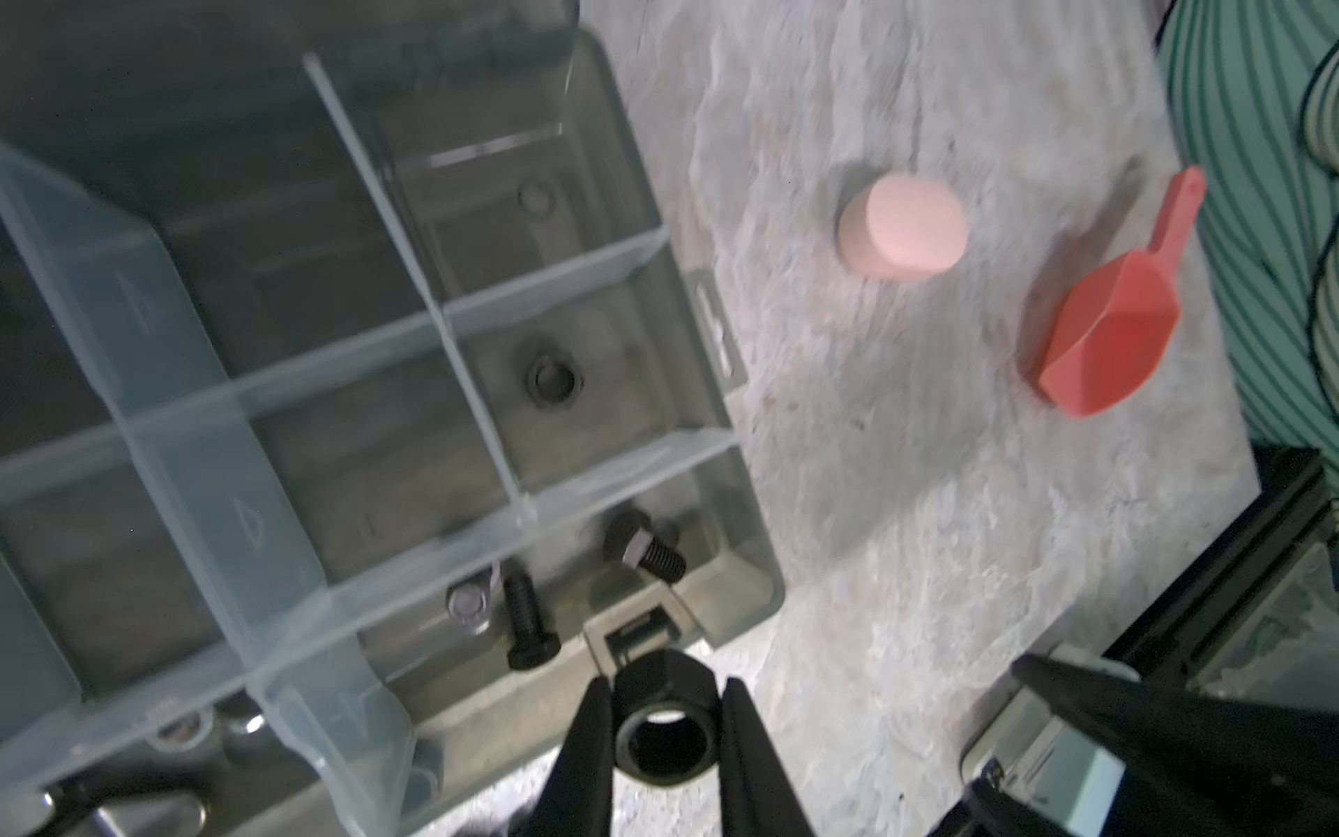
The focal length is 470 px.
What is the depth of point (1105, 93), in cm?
28.5
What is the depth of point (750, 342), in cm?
22.0
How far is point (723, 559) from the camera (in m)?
0.21
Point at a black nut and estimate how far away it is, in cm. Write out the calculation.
Location: (667, 699)
Opposite edges: (666, 649), (666, 785)
Span in the image = 785 - 649 = 136 px
Physical span ≈ 2.5 cm
Depth = focal length · physical span / span in the image = 470 · 2.5 / 136 = 8.6 cm
